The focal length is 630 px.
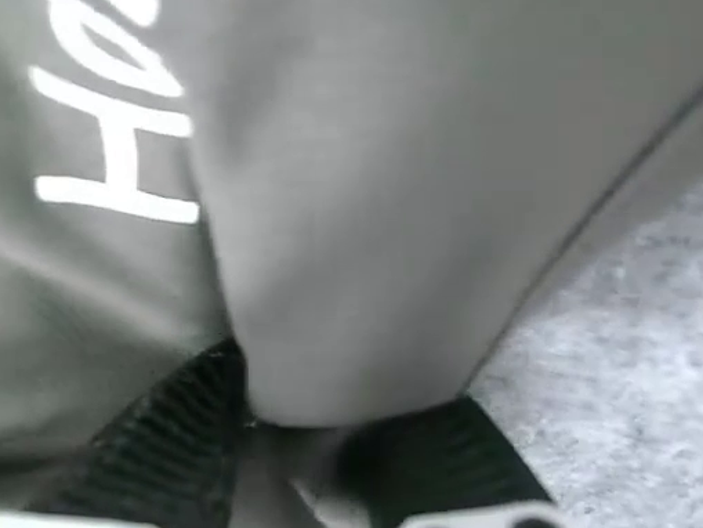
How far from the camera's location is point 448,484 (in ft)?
0.29

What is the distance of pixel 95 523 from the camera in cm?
7.8

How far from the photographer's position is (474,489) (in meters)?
0.09

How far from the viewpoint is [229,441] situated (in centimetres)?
9.9

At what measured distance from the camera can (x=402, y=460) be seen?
0.09 m

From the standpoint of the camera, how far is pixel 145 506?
83 millimetres

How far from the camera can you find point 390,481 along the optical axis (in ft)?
0.30

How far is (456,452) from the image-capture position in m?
0.09
